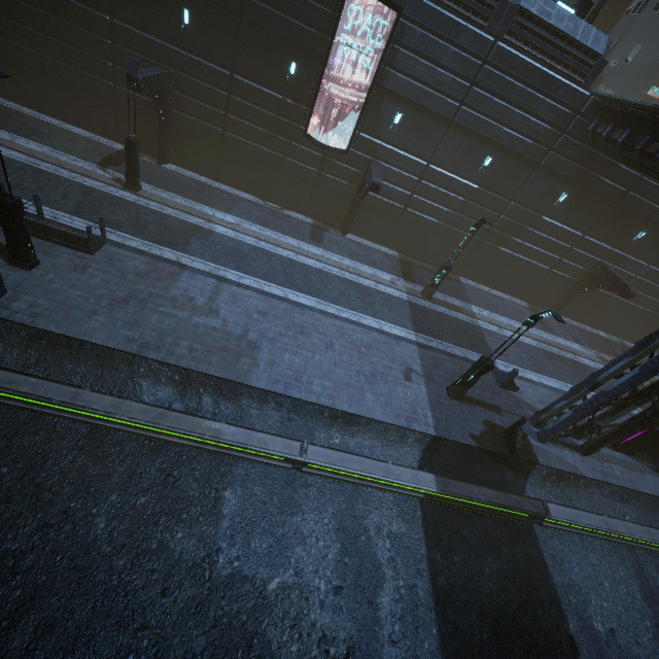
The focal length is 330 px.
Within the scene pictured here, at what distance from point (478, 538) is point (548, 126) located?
68.8 ft

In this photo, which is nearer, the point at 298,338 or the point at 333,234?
the point at 298,338

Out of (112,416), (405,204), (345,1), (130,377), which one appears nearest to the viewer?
(112,416)

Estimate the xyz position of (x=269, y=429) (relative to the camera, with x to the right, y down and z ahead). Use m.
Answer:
(-2.12, 3.53, 11.59)

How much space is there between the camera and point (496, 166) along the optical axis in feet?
65.3

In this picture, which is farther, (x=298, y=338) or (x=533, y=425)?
(x=533, y=425)

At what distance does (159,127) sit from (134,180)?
438 cm

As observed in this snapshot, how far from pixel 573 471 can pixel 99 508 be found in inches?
696

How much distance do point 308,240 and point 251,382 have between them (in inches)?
451

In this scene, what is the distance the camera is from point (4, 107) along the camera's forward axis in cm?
1822

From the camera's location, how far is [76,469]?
893 centimetres

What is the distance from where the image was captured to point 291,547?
9484 mm

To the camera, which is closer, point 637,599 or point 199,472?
point 199,472

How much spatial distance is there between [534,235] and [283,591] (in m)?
24.4

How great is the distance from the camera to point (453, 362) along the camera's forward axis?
16.8 meters

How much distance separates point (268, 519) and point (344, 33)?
69.8 ft

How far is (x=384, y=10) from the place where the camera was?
612 inches

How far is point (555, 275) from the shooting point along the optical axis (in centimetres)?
2434

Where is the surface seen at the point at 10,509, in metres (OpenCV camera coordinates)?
(-7.65, 4.31, 7.91)

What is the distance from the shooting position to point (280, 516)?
9938 millimetres

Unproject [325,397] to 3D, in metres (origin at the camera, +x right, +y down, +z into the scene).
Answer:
(-0.13, 2.55, 12.29)

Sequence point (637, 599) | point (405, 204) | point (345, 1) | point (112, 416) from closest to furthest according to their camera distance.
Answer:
point (112, 416) → point (637, 599) → point (345, 1) → point (405, 204)

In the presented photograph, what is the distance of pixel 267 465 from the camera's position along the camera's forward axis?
35.6 feet
